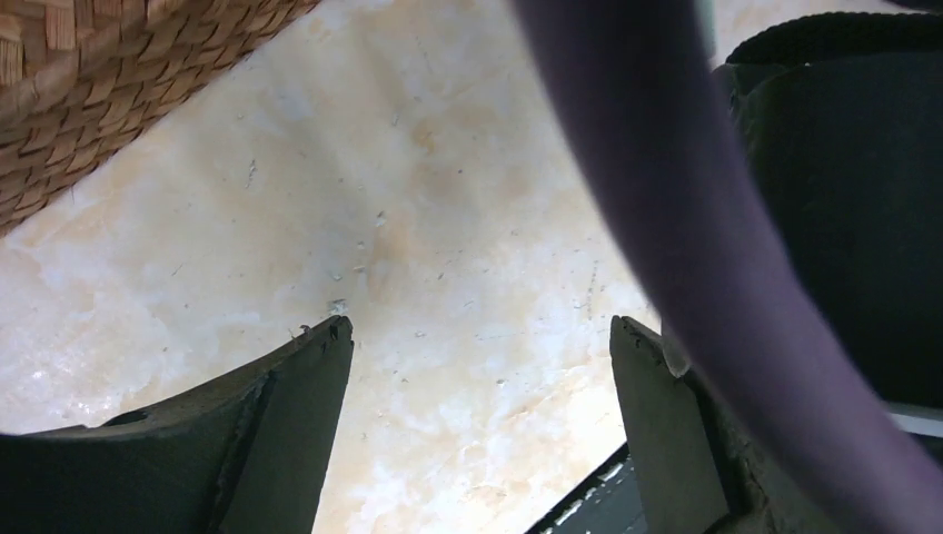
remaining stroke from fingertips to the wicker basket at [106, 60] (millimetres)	22
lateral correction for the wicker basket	left
